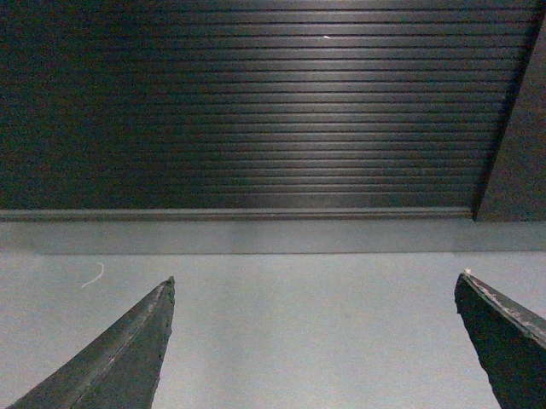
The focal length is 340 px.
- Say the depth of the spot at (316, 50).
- Measured from the camera, the spot at (316, 50) is 697 millimetres away.
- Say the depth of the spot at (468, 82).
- The estimated depth of the spot at (468, 82) from the camera is 738 millimetres.
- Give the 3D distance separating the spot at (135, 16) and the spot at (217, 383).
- A string stretched from the spot at (135, 16) to the spot at (217, 383) would measure 740 millimetres.
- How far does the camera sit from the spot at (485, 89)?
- Relative to the camera, the spot at (485, 89) sits at a depth of 748 millimetres.
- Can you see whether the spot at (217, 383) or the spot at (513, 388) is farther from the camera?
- As for the spot at (217, 383) and the spot at (513, 388), the farther away is the spot at (217, 383).
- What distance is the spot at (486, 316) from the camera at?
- The depth of the spot at (486, 316) is 83 millimetres.
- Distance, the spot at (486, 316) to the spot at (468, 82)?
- The estimated distance from the spot at (468, 82) to the spot at (486, 316) is 807 millimetres.
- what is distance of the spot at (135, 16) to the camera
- The camera sees the spot at (135, 16) at a depth of 656 millimetres.
